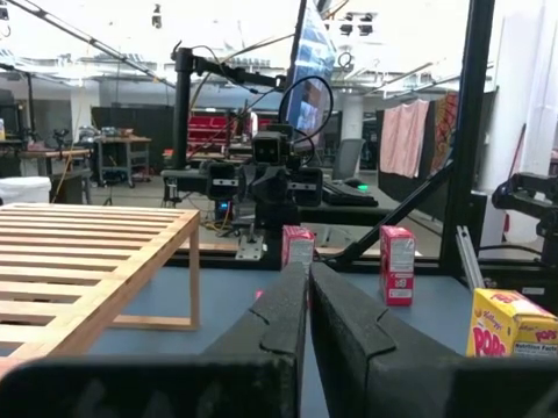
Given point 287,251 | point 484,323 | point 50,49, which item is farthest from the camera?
point 50,49

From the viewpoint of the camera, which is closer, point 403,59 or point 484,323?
point 484,323

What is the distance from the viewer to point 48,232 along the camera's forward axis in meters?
0.35

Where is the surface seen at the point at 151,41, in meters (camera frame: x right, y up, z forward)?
(-1.711, 2.257, 5.032)

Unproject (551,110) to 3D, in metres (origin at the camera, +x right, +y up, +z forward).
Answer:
(2.879, 1.038, 3.998)

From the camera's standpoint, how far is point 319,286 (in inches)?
3.48

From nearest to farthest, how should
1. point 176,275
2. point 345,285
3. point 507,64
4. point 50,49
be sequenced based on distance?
point 345,285
point 176,275
point 507,64
point 50,49

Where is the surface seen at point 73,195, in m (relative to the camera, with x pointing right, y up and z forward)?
(-2.322, 0.151, 4.208)

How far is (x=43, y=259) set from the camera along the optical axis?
0.28 m

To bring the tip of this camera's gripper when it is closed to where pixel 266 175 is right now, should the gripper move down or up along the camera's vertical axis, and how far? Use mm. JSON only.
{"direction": "up", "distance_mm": 70}

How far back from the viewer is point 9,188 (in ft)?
11.11

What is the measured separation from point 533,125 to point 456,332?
4324mm

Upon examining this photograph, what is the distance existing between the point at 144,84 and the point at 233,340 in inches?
234.68

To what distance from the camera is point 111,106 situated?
540.4cm

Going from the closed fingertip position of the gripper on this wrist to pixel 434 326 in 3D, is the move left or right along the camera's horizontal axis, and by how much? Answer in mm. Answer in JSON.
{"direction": "right", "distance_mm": 221}

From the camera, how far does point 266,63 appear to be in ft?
16.91

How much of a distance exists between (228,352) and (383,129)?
6.43m

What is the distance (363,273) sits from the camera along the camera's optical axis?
0.77 meters

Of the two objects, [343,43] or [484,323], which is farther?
[343,43]

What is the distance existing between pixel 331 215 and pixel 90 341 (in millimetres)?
995

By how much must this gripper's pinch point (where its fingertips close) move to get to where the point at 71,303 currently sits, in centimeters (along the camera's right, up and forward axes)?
(-12.9, -3.5, 10.6)

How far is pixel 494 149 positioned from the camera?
4.21 metres

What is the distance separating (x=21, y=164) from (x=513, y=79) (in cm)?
550.8

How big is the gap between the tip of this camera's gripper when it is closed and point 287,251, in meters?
0.48

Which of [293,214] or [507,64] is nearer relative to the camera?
[293,214]

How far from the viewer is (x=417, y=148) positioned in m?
5.15

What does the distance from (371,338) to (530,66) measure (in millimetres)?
4850
